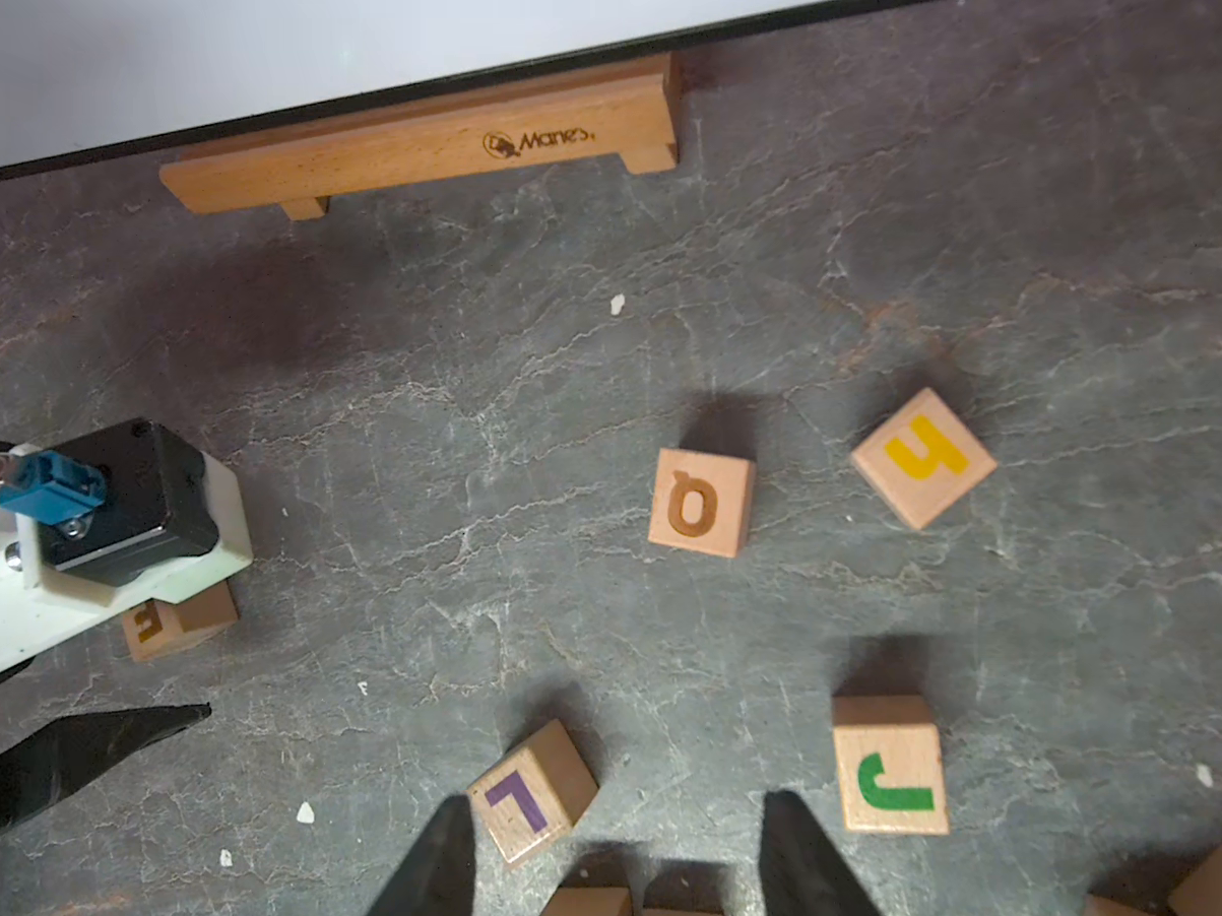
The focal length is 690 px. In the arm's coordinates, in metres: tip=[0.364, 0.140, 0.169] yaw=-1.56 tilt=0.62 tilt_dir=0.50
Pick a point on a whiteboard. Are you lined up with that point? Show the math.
Whiteboard: pixel (50, 14)
Where the gripper would land if it went straight down: (755, 640)
Offset right in the picture ≈ -0.211 m
Offset up in the picture ≈ 0.191 m
Picture right, in the arm's axes = (cos(yaw), sin(yaw)) = (cos(-1.56), sin(-1.56)) = (0.011, -1.000)
Picture up, in the arm's axes = (-sin(yaw), cos(yaw)) = (1.000, 0.011)
Move = offset right × picture right + offset up × picture up = -0.211 × (0.011, -1.000) + 0.191 × (1.000, 0.011) = (0.189, 0.213) m
Target = tip + move = (0.364, 0.140) + (0.189, 0.213) = (0.553, 0.353) m
Distance to move = √(0.189² + 0.213²) = 0.285 m
Lined up (within 0.02 m)? 0.285 ≥ 0.02, so no
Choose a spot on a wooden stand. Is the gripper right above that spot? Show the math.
Wooden stand: pixel (592, 112)
Where the gripper would land if it went straight down: (755, 640)
Offset right in the picture ≈ -0.039 m
Offset up in the picture ≈ 0.155 m
Picture right, in the arm's axes = (cos(yaw), sin(yaw)) = (cos(-1.56), sin(-1.56)) = (0.011, -1.000)
Picture up, in the arm's axes = (-sin(yaw), cos(yaw)) = (1.000, 0.011)
Move = offset right × picture right + offset up × picture up = -0.039 × (0.011, -1.000) + 0.155 × (1.000, 0.011) = (0.155, 0.041) m
Target = tip + move = (0.364, 0.140) + (0.155, 0.041) = (0.519, 0.181) m
Distance to move = √(0.155² + 0.041²) = 0.160 m
Lined up (within 0.02 m)? 0.160 ≥ 0.02, so no
